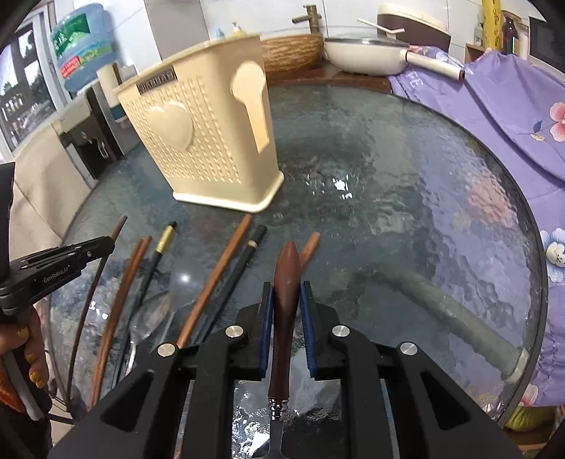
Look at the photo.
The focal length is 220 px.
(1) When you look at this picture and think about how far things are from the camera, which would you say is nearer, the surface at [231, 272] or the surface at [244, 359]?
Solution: the surface at [244, 359]
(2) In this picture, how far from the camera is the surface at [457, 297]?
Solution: ~0.127 metres
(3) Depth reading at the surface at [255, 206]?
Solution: ~0.214 metres
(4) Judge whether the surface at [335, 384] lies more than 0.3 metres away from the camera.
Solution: no
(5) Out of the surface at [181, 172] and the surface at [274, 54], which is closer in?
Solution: the surface at [181, 172]
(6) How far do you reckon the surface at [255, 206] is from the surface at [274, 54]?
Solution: ~0.608 metres
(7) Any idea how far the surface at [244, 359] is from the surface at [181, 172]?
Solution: ~0.210 metres
